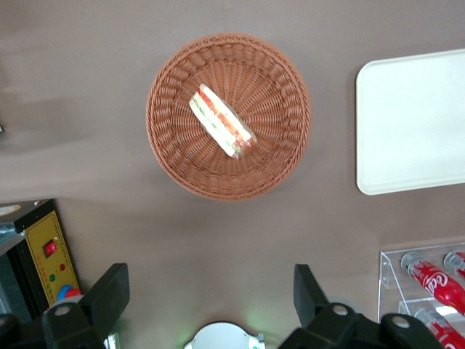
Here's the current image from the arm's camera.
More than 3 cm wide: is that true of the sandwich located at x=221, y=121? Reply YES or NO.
YES

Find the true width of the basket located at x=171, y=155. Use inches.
11.4 in

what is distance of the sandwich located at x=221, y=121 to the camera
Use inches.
18.1 in

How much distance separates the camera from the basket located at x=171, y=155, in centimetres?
53.4 cm

